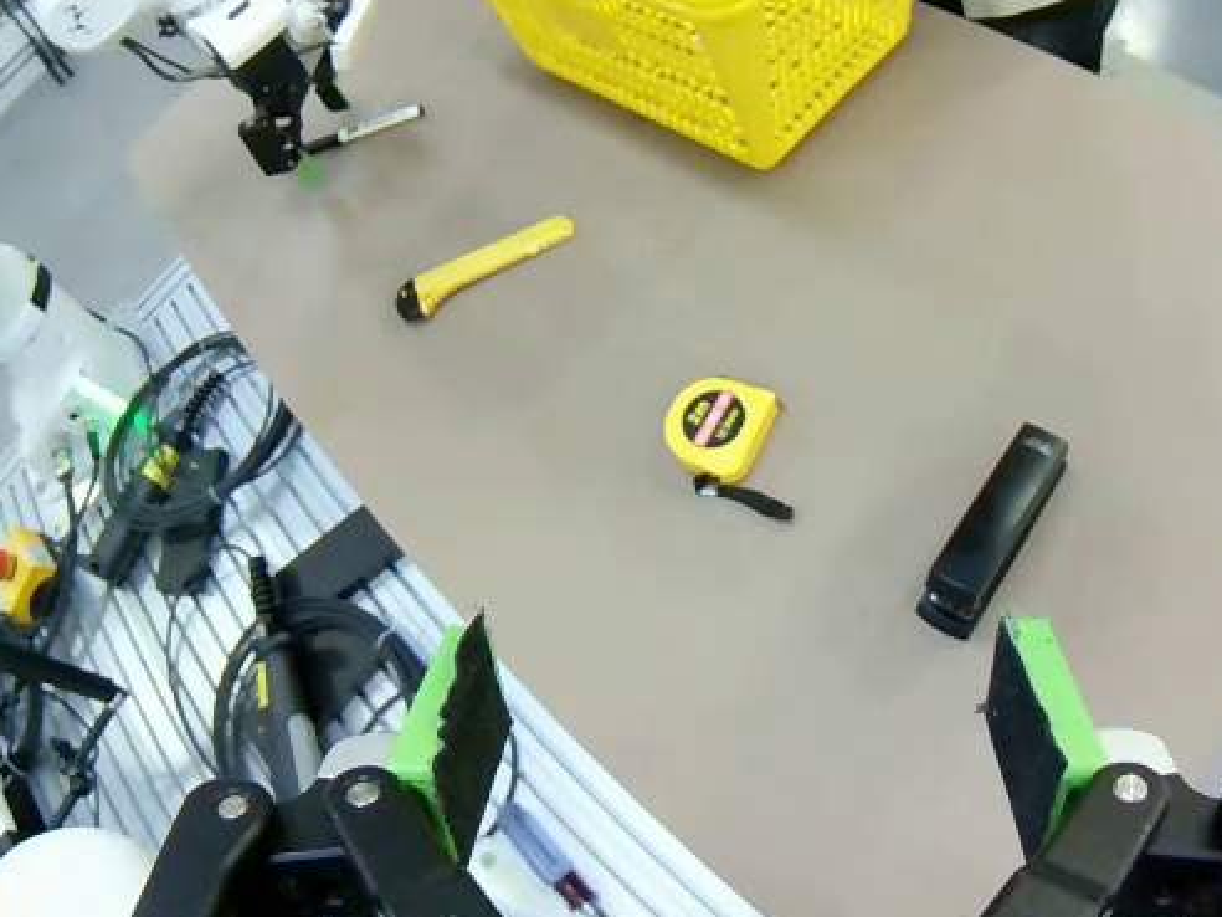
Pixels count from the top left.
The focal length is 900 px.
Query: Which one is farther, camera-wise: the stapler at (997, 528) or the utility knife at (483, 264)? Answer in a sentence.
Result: Of the stapler at (997, 528) and the utility knife at (483, 264), the one farther from the camera is the utility knife.
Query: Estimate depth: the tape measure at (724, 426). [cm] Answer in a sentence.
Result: The z-distance from the camera to the tape measure at (724, 426) is 52.8 centimeters.
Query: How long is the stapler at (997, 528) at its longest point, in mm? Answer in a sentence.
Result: In the real world, the longest dimension of the stapler at (997, 528) is about 119 millimeters.
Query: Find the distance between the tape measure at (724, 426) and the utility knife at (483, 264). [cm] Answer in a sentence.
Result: Measured in 3D, the distance from the tape measure at (724, 426) to the utility knife at (483, 264) is 24.2 centimeters.
